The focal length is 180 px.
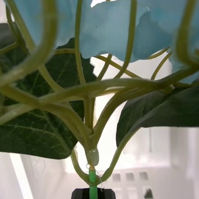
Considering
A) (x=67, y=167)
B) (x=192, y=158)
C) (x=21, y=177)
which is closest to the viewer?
(x=21, y=177)

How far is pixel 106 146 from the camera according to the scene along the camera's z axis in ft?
1.136

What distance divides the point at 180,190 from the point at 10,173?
13.34 inches

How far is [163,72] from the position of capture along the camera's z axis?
303 millimetres

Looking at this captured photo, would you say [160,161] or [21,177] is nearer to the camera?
[21,177]

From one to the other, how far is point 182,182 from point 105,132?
15.8 cm

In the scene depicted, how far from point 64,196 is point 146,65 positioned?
268 millimetres

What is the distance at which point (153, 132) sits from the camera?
334 millimetres

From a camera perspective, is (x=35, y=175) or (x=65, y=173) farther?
(x=65, y=173)

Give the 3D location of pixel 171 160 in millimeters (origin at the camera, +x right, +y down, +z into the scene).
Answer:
(139, 118, 347)

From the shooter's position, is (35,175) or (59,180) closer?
(35,175)

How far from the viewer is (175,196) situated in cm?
28.5

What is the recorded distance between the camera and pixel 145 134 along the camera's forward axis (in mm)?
337

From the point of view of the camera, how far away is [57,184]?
33.5 centimetres

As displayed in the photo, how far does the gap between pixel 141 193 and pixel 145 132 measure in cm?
10.4

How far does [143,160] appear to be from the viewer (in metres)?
0.351

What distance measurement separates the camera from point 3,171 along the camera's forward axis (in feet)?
1.247

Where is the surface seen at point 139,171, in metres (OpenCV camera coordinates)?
(0.076, 0.139, 0.344)

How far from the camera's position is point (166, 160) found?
13.73 inches

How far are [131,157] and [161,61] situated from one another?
0.187m

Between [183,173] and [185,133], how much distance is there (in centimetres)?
7.9

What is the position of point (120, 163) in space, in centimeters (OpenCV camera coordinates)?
(4.2, 12.7, 35.4)

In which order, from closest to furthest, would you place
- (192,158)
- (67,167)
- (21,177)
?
(21,177), (192,158), (67,167)
